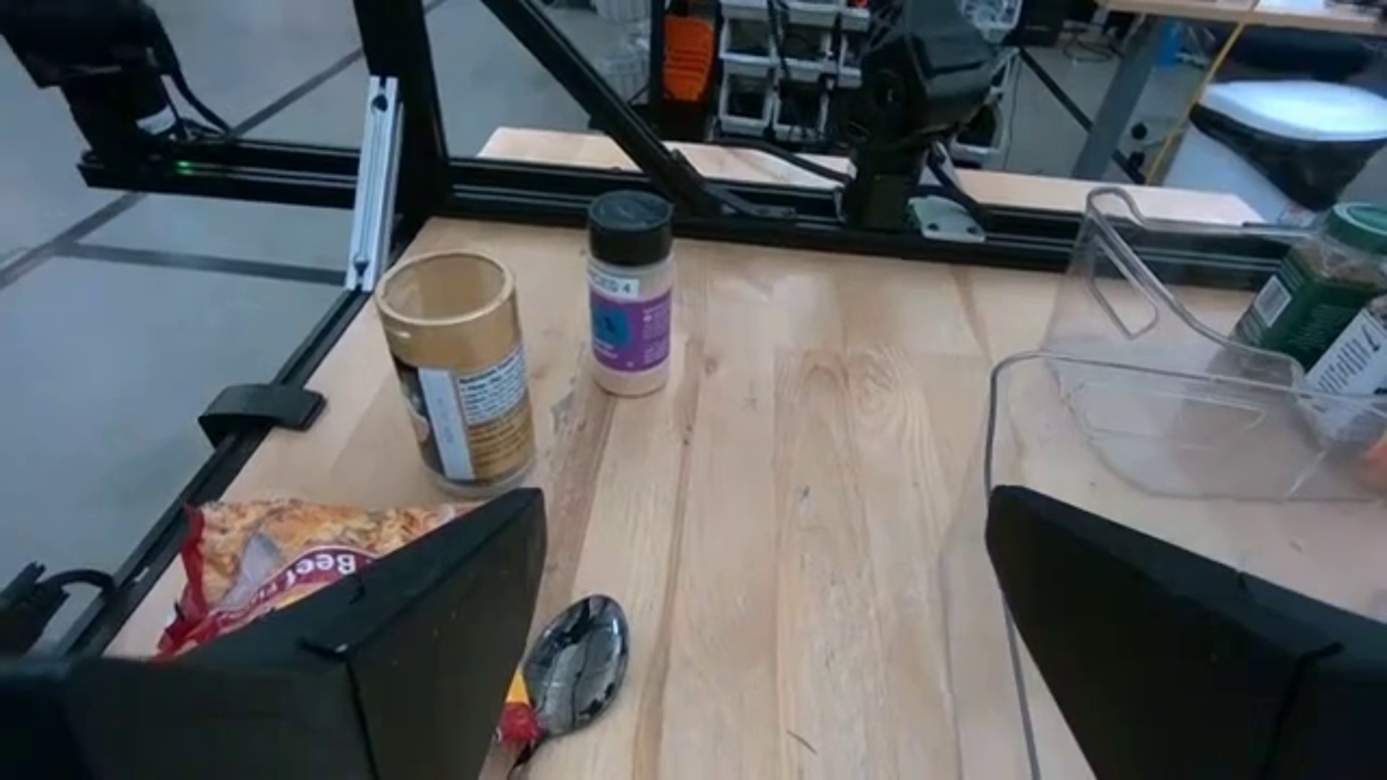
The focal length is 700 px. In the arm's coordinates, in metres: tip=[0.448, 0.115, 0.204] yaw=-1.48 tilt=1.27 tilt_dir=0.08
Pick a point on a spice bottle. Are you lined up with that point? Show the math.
Spice bottle: at (631, 293)
Going straight down, the gripper lands: below the image
Gap right in the image ≈ -0.044 m
Gap up in the image ≈ 0.249 m
Image right, in the arm's axes = (cos(yaw), sin(yaw)) = (cos(-1.48), sin(-1.48)) = (0.091, -0.996)
Image up, in the arm's axes = (-sin(yaw), cos(yaw)) = (0.996, 0.091)
Move = gap right × image right + gap up × image up = -0.044 × (0.091, -0.996) + 0.249 × (0.996, 0.091) = (0.244, 0.066) m
Target = tip + move = (0.448, 0.115) + (0.244, 0.066) = (0.692, 0.181) m
Length of the move = √(0.244² + 0.066²) = 0.253 m
Lined up (within 0.02 m)? 0.253 ≥ 0.02, so no
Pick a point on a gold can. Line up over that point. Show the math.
Gold can: at (454, 371)
Going straight down, the gripper lands: below the image
Gap right in the image ≈ -0.112 m
Gap up in the image ≈ 0.166 m
Image right, in the arm's axes = (cos(yaw), sin(yaw)) = (cos(-1.48), sin(-1.48)) = (0.091, -0.996)
Image up, in the arm's axes = (-sin(yaw), cos(yaw)) = (0.996, 0.091)
Move = gap right × image right + gap up × image up = -0.112 × (0.091, -0.996) + 0.166 × (0.996, 0.091) = (0.155, 0.127) m
Target = tip + move = (0.448, 0.115) + (0.155, 0.127) = (0.603, 0.242) m
Length of the move = √(0.155² + 0.127²) = 0.200 m
Already lined up (within 0.02 m)? 0.200 ≥ 0.02, so no
